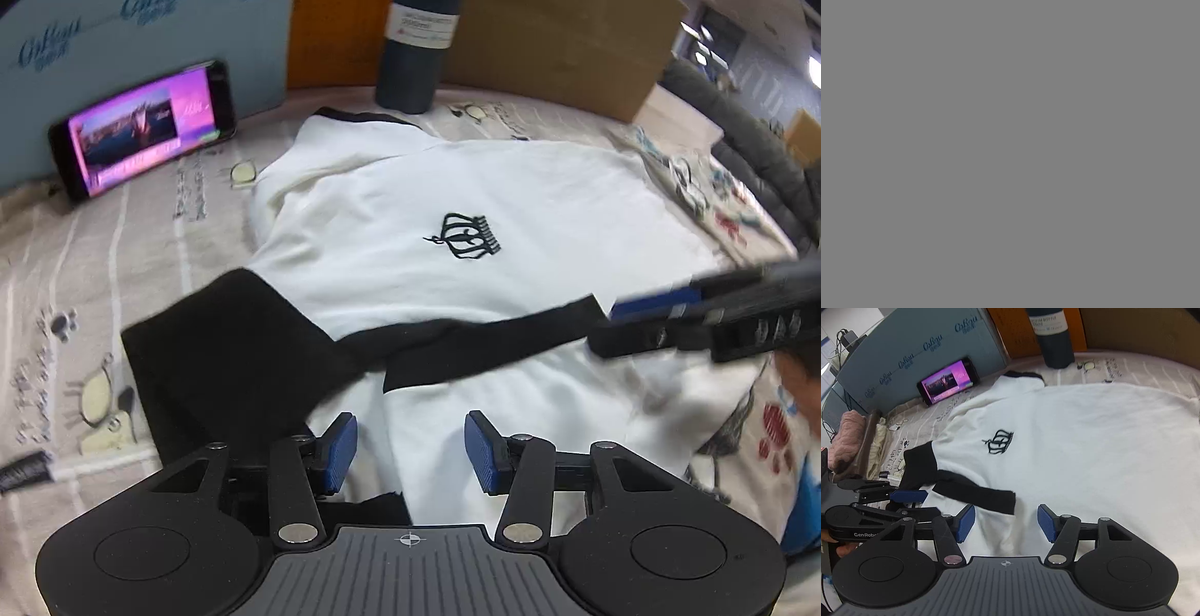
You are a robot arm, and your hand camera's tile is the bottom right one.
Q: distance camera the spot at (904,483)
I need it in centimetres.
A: 27
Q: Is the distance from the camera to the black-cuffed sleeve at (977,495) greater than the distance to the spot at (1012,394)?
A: No.
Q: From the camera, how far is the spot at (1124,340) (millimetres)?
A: 241
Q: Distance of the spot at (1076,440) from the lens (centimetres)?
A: 19
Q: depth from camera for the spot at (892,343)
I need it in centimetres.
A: 28
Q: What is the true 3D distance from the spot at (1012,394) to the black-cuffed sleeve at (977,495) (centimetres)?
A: 17
